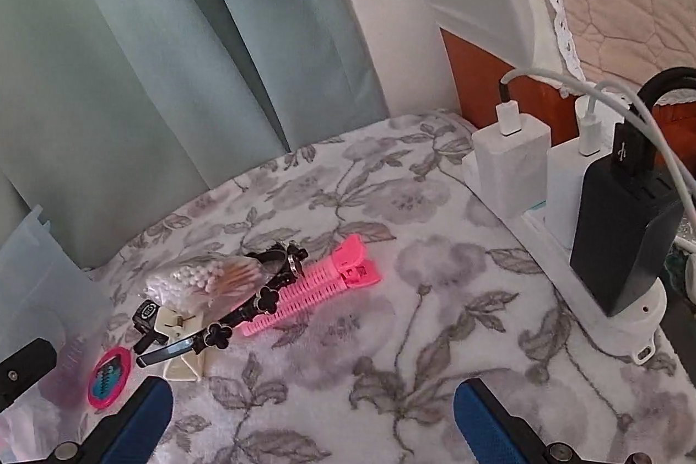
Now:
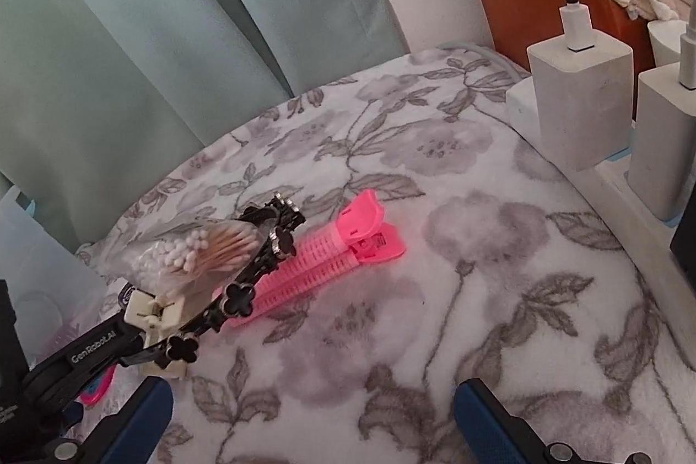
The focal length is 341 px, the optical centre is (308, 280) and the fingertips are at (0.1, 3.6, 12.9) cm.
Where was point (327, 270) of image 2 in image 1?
[322, 291]
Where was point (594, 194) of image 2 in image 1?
[522, 234]
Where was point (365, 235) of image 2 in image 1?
[352, 266]
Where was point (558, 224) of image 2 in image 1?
[494, 257]
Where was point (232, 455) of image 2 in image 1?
[248, 433]
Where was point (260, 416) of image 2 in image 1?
[271, 401]
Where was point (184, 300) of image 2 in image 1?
[203, 314]
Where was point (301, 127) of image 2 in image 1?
[297, 179]
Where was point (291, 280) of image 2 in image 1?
[294, 300]
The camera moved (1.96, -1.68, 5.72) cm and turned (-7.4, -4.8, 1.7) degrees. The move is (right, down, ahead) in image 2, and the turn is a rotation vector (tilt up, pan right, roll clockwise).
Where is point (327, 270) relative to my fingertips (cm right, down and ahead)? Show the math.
Same point in image 1: (322, 291)
Lens distortion: small
Corrected for the turn = (322, 291) rotated by (7.4, 4.8, -1.7) degrees = (351, 246)
Shift in x = 351 - 327 = 24 px
Pixels from centre = 351 - 308 = 43 px
Depth = (focal length · move right - pixels from centre · move ahead) / shift = (341 · 1.96 - 43 · 5.72) / 24 = (668.36 - 245.96) / 24 = 422.4 / 24 = 17.6 cm
Right of the camera = (x - centre x) · depth / focal length = (327 - 308) · 17.6 / 341 = 1.0 cm
Down from the camera = (y - centre y) · depth / focal length = (270 - 280) · 17.6 / 341 = -0.5 cm
Offset = (right, down, depth) - fingertips = (1.0, -0.5, 17.6) - (0.1, 3.6, 12.9) = (0.9, -4.1, 4.7) cm
Would closing now pinch that exact spot? no
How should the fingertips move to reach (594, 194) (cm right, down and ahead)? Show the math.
Same point in image 1: (522, 234)
Lens distortion: too large to triangulate
Depth by eye ≈ 11.1 cm
Right of the camera ≈ 13.2 cm
Down from the camera ≈ -3.9 cm
Offset = (right, down, depth) - fingertips = (13.2, -3.9, 11.1) - (0.1, 3.6, 12.9) = (13.1, -7.5, -1.8) cm
Would closing now pinch that exact spot? no
